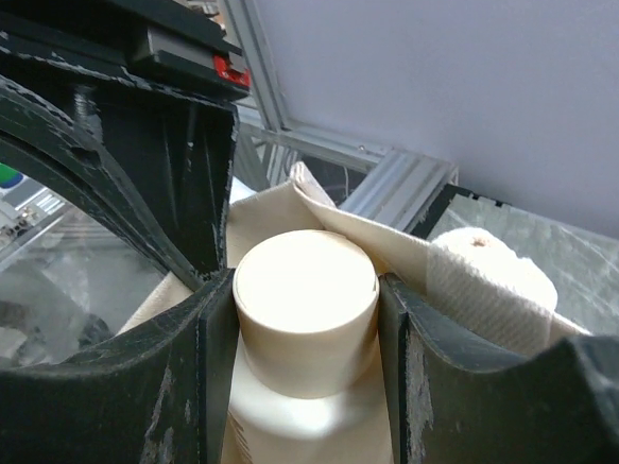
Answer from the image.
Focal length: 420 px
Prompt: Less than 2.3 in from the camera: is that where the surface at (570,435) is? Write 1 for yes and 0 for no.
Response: 1

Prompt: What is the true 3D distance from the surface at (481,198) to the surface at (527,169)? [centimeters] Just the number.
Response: 6.7

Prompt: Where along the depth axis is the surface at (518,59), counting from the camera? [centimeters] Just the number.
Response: 39.4

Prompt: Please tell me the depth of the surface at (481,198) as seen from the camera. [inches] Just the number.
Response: 20.5

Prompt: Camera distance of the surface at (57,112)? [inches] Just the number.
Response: 4.4

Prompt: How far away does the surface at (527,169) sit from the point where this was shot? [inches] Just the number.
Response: 18.6

